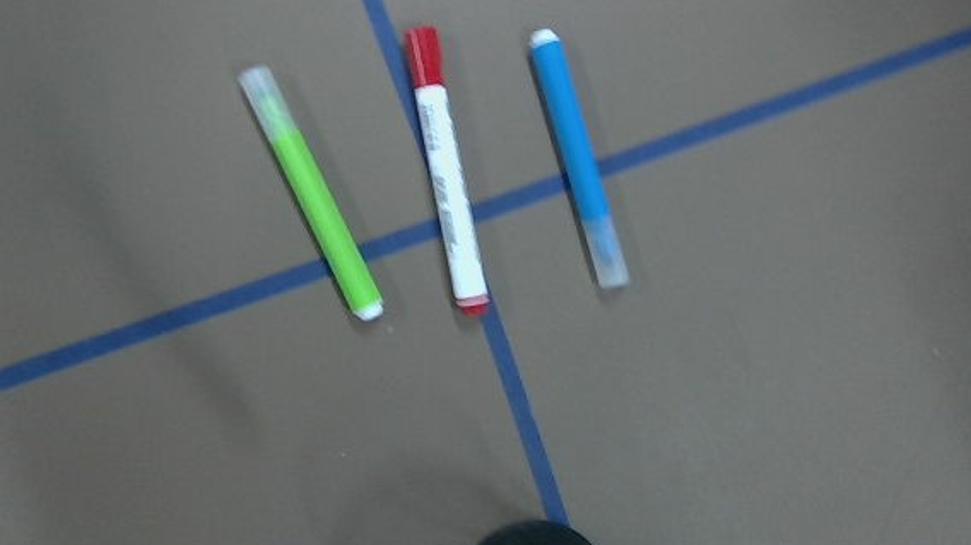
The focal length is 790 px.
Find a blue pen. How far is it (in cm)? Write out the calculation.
Position in the image: (549, 60)
Edges: (540, 30), (615, 285)
Size in the image = √((615 − 540)² + (285 − 30)²) = 266 px
True size ≈ 13.7 cm
Distance from the camera = focal length × true size / size in the image = 790 × 13.7 / 266 = 40.7 cm
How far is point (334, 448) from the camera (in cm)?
39.0
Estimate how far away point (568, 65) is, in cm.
41.9
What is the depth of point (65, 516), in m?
0.373
